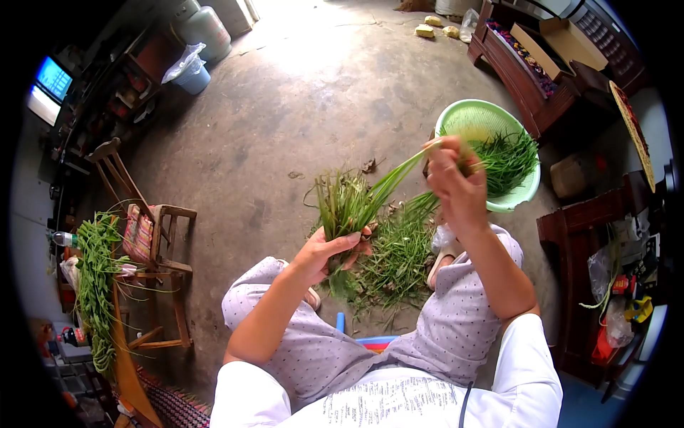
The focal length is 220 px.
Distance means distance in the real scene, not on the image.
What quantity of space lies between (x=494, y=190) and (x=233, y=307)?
0.703 metres

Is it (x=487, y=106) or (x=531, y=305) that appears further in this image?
(x=487, y=106)

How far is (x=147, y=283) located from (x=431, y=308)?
1.538 metres

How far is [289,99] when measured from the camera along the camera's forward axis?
103.1cm

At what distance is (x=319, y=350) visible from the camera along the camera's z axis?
0.410 m

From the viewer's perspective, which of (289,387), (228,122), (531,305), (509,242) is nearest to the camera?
(531,305)

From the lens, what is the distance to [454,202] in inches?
8.37

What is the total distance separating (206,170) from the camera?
1.057 meters

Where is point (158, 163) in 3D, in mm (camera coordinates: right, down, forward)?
(-1341, -371, 1124)

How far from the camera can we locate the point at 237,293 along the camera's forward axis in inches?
15.14

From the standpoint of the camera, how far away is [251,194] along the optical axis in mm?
973

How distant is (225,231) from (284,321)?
30.58 inches

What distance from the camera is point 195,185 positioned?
1044 millimetres

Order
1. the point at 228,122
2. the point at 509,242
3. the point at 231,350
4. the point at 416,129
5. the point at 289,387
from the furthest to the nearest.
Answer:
the point at 228,122
the point at 416,129
the point at 289,387
the point at 509,242
the point at 231,350

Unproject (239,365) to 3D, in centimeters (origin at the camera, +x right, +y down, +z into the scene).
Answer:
(-17.7, 25.3, 27.3)

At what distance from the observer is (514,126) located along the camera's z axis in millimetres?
458

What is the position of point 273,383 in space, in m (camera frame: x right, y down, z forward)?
(-0.116, 0.274, 0.264)

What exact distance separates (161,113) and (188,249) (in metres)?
1.333

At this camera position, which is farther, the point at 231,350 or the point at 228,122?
the point at 228,122

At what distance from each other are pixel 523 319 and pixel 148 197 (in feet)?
6.362

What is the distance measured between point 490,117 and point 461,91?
61.9cm

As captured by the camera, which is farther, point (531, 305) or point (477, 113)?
point (477, 113)

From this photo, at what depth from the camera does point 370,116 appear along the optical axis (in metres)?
0.947
